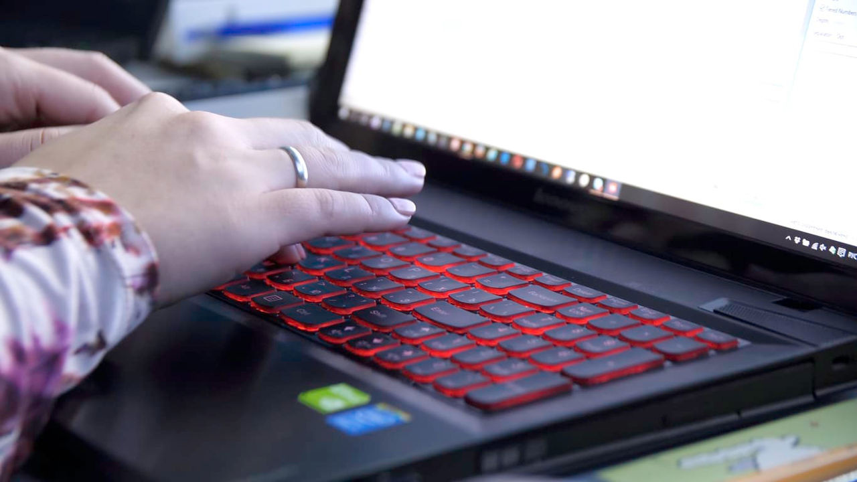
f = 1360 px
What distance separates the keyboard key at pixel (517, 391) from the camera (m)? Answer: 0.404
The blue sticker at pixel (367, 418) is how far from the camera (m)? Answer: 0.394
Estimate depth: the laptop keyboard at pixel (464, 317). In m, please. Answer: 0.462
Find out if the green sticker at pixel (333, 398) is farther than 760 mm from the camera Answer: no
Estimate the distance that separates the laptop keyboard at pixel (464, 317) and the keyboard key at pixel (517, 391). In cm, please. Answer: 6.3
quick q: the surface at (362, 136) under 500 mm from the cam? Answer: no
